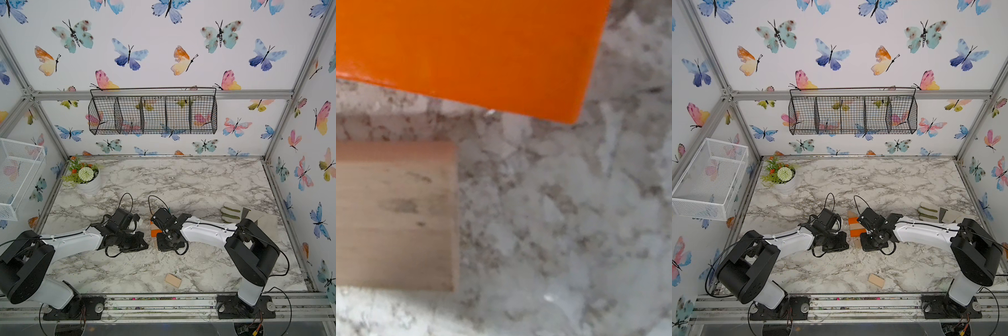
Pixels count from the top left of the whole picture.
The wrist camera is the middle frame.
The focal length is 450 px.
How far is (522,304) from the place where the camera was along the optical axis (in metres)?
0.12

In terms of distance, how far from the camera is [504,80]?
0.279ft

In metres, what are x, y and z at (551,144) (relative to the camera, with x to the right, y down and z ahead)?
(0.009, -0.005, 0.104)

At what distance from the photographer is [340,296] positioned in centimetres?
11.4

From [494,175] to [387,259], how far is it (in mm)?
30

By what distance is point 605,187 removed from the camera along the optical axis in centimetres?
10.8

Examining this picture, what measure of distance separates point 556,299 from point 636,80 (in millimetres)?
50

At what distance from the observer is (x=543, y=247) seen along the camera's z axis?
11.2 centimetres

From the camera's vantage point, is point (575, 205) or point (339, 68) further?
point (575, 205)

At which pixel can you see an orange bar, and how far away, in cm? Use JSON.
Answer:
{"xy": [371, 8], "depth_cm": 7.9}

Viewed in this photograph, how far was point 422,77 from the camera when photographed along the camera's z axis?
8.4 cm

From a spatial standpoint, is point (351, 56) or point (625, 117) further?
point (625, 117)

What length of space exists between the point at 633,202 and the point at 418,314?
5.6 centimetres

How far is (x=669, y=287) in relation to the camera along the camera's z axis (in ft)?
0.38

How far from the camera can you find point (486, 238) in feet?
0.36

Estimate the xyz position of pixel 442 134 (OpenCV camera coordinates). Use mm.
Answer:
(-14, -7, 102)

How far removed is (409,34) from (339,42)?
0.55 inches
